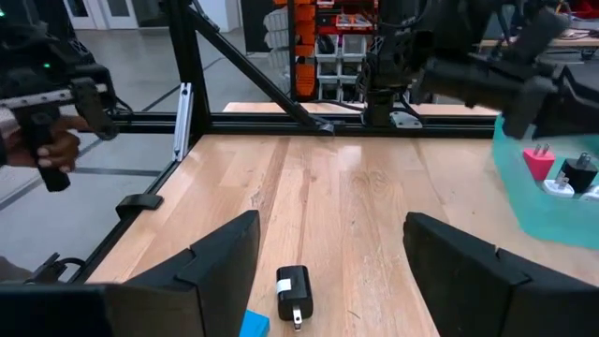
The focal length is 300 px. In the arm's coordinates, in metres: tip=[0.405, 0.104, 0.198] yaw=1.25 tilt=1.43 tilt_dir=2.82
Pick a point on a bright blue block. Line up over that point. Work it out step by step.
Bright blue block: at (256, 323)
Where the gripper would land: below the picture
Gap right in the picture ≈ -0.059 m
Gap up in the picture ≈ 0.078 m
Picture right, in the arm's axes = (cos(yaw), sin(yaw)) = (cos(1.25), sin(1.25)) = (0.315, 0.949)
Picture up, in the arm's axes = (-sin(yaw), cos(yaw)) = (-0.949, 0.315)
Move = gap right × picture right + gap up × picture up = -0.059 × (0.315, 0.949) + 0.078 × (-0.949, 0.315) = (-0.093, -0.031) m
Goal = tip + move = (0.405, 0.104) + (-0.093, -0.031) = (0.312, 0.073) m
Length of the move = √((-0.093)² + (-0.031)²) = 0.098 m
Lined up already (within 0.02 m)? 0.098 ≥ 0.02, so no
